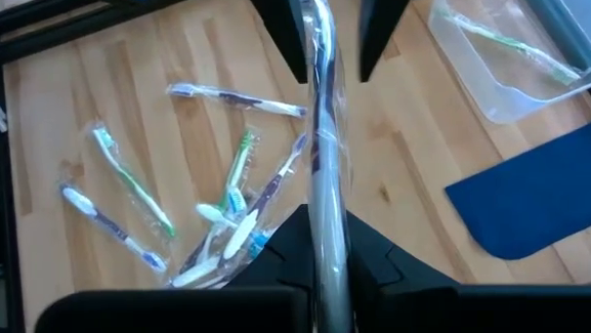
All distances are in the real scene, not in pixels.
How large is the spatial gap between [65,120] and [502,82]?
22.52 inches

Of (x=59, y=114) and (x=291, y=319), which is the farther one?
(x=59, y=114)

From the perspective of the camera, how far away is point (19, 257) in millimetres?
404

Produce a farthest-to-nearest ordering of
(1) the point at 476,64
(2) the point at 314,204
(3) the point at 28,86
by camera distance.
(3) the point at 28,86
(1) the point at 476,64
(2) the point at 314,204

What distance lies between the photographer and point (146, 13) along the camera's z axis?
0.486 m

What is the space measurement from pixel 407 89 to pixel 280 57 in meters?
0.170

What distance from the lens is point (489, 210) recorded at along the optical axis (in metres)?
0.371

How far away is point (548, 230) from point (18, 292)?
0.610 metres

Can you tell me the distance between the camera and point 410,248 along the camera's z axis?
37.0 cm

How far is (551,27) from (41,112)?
681 mm

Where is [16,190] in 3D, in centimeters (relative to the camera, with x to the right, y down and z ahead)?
(-36.2, 3.1, 42.8)

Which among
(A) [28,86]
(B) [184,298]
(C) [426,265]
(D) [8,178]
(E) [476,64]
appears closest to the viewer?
(B) [184,298]

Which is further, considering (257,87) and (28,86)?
(28,86)

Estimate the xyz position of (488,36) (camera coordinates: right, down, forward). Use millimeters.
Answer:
(246, -166, 421)

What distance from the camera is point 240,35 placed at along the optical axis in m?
0.461

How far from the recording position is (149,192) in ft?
1.350

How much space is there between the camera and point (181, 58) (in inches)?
18.07

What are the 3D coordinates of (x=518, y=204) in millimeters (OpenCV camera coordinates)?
(249, 42, 370)

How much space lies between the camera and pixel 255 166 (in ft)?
1.340

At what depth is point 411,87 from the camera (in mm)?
418

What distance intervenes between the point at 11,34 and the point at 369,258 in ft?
2.089

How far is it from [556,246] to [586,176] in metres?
0.088
